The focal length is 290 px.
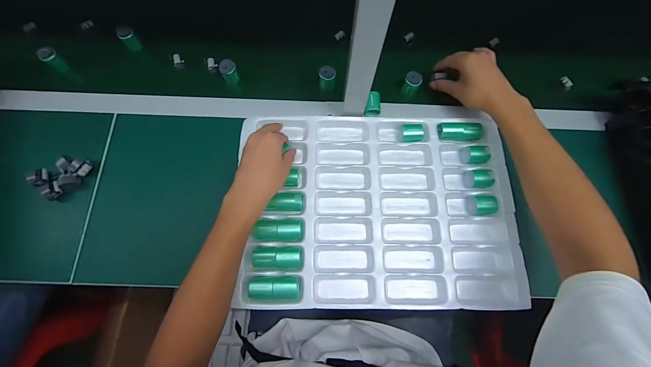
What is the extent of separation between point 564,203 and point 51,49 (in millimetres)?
866

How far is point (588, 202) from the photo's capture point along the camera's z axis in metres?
0.35

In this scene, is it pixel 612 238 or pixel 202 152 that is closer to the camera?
pixel 612 238

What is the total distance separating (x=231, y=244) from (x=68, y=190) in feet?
1.07

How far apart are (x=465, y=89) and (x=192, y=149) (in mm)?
632

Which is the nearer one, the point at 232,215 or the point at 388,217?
the point at 232,215

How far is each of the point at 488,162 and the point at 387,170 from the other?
0.18 m

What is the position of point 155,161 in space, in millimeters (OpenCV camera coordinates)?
(-383, -48, 649)

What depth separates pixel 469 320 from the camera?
108.9 centimetres

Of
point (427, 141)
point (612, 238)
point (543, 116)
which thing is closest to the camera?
point (612, 238)

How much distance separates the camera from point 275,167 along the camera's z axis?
0.40m

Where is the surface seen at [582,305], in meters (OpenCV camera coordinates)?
(0.263, 0.124, 0.295)

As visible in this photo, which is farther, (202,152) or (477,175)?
(202,152)

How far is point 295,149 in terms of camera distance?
1.594 feet

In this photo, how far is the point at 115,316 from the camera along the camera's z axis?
2.552ft

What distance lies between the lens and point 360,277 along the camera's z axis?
0.45 meters

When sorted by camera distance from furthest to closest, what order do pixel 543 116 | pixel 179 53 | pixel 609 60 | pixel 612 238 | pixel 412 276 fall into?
1. pixel 609 60
2. pixel 543 116
3. pixel 179 53
4. pixel 412 276
5. pixel 612 238

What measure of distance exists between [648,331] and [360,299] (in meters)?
0.30

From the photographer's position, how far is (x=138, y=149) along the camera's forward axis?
612 millimetres

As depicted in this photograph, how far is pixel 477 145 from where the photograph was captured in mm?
492

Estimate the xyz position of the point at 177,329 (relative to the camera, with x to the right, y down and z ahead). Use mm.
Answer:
(-173, 170, 336)

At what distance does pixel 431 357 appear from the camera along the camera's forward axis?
53.1 centimetres

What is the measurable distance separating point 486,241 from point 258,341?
437 mm
